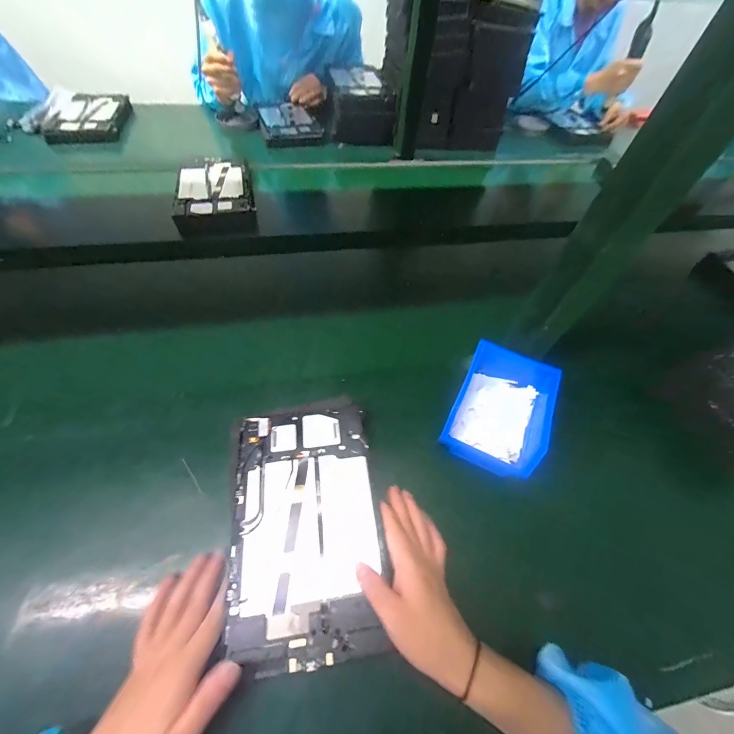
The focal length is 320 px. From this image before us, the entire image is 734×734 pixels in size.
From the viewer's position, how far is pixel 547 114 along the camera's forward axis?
1.04m

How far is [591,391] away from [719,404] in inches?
5.93

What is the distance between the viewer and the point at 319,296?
835 mm

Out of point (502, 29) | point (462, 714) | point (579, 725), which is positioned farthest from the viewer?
point (502, 29)

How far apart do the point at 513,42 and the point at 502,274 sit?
56.6cm

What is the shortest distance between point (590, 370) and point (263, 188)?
3.499 feet

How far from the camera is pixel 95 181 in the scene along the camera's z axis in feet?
2.72

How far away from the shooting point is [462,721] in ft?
0.89

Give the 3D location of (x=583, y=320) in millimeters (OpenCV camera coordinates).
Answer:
(399, -86, 590)

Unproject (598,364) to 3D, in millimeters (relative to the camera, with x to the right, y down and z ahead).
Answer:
(392, -4, 541)

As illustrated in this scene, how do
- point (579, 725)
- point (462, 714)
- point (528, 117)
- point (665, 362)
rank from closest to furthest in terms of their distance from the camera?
1. point (579, 725)
2. point (462, 714)
3. point (665, 362)
4. point (528, 117)

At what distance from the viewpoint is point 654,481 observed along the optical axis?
1.426 ft

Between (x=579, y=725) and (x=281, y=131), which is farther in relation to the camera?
(x=281, y=131)

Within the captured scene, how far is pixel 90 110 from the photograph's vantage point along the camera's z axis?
836mm

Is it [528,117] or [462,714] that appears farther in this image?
[528,117]

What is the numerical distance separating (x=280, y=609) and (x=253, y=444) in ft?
0.54

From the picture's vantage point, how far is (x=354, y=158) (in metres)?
0.92

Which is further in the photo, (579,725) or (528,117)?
(528,117)

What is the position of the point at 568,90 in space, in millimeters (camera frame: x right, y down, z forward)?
(618, -849, 981)

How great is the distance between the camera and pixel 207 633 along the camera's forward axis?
0.28m

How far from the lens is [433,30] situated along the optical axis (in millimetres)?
672

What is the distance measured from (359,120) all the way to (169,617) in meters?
1.06

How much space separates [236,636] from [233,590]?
35 mm
